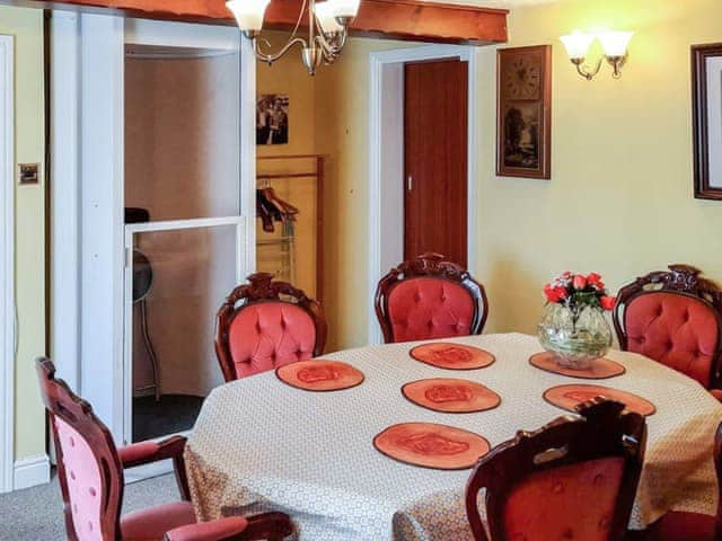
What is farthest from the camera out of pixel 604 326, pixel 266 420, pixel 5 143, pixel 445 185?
pixel 445 185

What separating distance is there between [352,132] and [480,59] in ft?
3.69

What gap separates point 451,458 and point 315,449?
0.37 m

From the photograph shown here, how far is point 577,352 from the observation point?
10.3ft

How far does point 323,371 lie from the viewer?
3.16m

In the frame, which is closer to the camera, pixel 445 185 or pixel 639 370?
pixel 639 370

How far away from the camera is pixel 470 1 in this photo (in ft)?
14.0

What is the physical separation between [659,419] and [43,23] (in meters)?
2.86

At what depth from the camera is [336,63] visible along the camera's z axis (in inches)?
220

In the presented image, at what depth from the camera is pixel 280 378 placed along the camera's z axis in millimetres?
3094

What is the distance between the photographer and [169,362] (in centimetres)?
442

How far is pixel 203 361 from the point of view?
452 centimetres

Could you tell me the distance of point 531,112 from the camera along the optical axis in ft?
14.3

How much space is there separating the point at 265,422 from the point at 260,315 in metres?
0.93

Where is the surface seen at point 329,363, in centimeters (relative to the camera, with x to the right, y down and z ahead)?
(-11, 33, 327)

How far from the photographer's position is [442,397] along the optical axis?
9.47 feet

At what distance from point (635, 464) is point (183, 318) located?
2691mm

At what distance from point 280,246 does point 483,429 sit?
3113 mm

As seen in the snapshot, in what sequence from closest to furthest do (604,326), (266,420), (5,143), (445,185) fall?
(266,420) < (604,326) < (5,143) < (445,185)

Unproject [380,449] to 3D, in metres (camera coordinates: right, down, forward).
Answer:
(0.05, 0.47, 2.45)

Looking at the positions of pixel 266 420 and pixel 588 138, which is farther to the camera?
pixel 588 138

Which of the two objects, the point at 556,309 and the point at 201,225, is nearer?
the point at 556,309

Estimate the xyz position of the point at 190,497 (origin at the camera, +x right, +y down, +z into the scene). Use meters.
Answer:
(-0.49, 0.65, 2.65)
